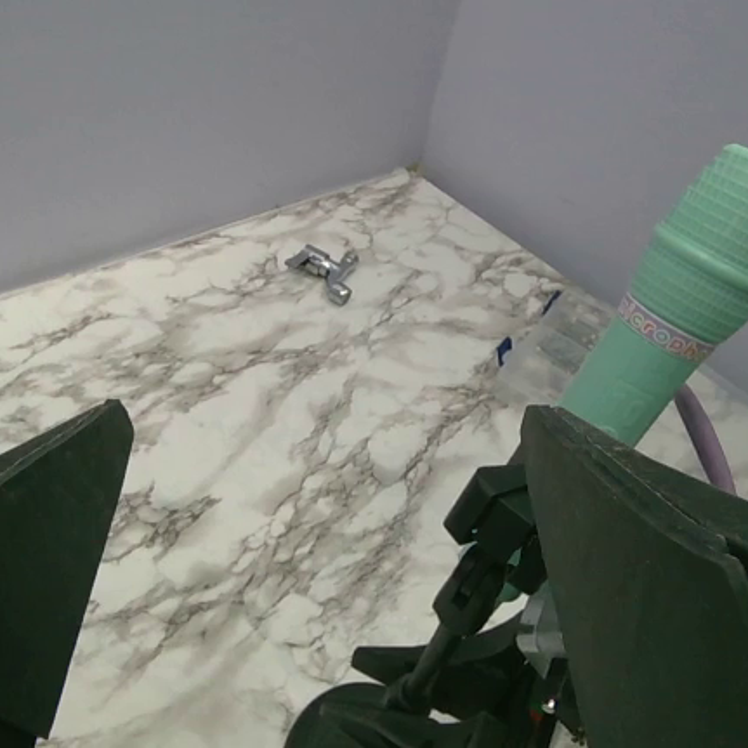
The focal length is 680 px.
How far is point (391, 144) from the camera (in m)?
0.996
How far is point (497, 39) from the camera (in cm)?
88.9
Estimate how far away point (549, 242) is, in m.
0.945
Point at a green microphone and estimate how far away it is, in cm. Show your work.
Pixel: (684, 288)
Edge pixels: (639, 263), (741, 326)
Span in the image = sqrt((741 - 639)**2 + (326 - 263)**2) = 120 px
Actual span ~ 4.1 cm
Depth = focal length * actual span / span in the image = 680 * 4.1 / 120 = 23.2 cm
